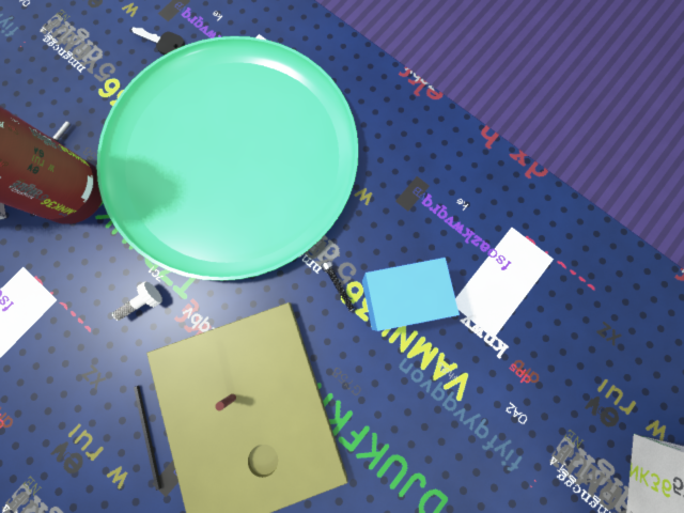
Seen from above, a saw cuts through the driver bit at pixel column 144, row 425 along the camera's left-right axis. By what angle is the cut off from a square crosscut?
Around 16 degrees
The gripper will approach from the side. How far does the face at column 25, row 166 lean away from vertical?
Around 0 degrees
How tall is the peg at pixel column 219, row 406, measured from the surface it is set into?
Around 2.7 centimetres
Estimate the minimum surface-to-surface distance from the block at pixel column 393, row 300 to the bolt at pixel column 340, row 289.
Around 0.9 centimetres
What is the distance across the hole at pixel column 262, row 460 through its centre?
Around 2.1 centimetres
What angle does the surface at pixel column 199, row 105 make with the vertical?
Around 90 degrees
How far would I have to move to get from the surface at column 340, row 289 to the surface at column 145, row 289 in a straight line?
Around 14.0 centimetres
